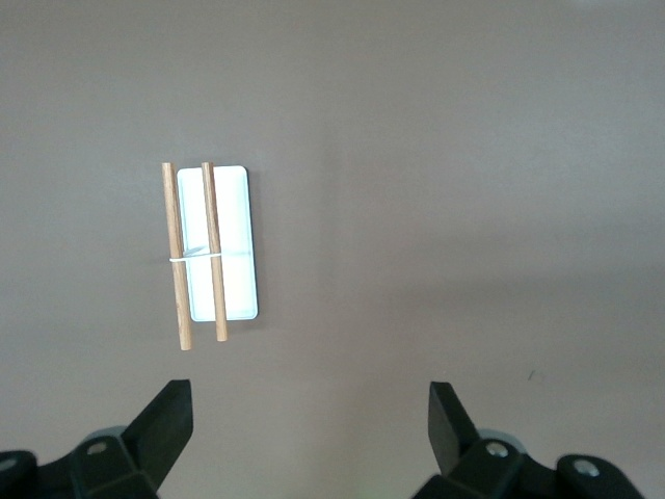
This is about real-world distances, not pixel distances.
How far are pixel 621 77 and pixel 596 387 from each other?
1.639ft

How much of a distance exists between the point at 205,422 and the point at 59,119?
1.756 feet

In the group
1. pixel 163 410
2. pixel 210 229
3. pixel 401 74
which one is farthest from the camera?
pixel 401 74

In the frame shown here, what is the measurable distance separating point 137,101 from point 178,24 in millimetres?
129

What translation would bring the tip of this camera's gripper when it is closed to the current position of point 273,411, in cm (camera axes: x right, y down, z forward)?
(-9.4, 20.2, 51.0)

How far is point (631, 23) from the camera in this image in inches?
23.72

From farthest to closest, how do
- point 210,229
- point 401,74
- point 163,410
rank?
point 401,74
point 210,229
point 163,410

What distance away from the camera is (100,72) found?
0.604 m

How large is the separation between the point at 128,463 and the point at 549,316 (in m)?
0.691

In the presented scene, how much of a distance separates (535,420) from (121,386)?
0.702 meters

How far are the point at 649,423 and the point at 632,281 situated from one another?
253 mm

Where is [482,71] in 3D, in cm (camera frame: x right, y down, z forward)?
(22.4, -27.8, 60.9)

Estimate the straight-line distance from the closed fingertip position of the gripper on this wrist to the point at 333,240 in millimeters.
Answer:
482

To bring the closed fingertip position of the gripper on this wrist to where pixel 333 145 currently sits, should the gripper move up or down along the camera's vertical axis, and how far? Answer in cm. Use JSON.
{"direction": "up", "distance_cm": 23.0}

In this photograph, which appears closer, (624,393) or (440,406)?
(440,406)

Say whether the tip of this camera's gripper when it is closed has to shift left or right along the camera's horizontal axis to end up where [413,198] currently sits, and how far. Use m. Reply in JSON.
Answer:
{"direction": "right", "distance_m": 0.131}

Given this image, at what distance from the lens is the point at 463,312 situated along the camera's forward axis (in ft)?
2.152

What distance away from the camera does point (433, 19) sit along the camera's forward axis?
599mm

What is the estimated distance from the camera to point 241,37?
0.599 meters

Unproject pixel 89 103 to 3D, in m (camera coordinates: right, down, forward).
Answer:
(-0.375, -0.230, 0.609)

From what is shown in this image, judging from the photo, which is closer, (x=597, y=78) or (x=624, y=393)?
(x=597, y=78)

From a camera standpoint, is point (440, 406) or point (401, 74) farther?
point (401, 74)

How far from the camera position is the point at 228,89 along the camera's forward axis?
0.609 m

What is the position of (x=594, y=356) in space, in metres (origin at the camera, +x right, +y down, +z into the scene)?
(0.433, 0.171, 0.668)

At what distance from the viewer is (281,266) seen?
643 mm

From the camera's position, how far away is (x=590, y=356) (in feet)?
2.190

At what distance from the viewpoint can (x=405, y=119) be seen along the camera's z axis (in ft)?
2.023
